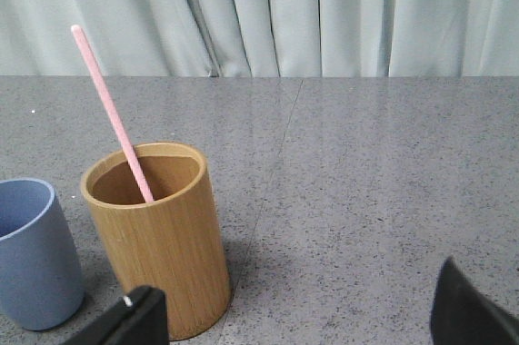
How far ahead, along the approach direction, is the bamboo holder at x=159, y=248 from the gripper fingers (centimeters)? Projected onto the approach axis, the distance from the fingertips to the bamboo holder at x=159, y=248 comes to 16.2 cm.
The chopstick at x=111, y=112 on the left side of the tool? Yes
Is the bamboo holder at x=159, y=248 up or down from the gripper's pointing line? To aim directly at the bamboo holder at x=159, y=248, the end effector must shift, in its own frame, down.
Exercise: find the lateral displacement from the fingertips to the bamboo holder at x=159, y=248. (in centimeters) The sideways correction needed to align the end effector with the bamboo holder at x=159, y=248 is 8.8 cm left.
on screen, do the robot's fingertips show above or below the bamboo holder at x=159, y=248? In the frame, the robot's fingertips are below the bamboo holder at x=159, y=248.
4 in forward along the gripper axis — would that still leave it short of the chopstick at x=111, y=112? Yes
